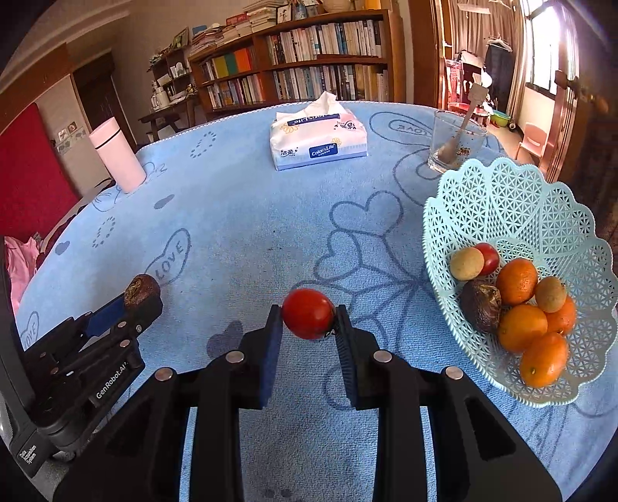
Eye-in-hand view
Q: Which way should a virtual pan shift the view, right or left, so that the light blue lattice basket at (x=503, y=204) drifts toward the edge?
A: left
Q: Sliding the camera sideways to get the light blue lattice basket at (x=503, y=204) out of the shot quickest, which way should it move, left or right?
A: left
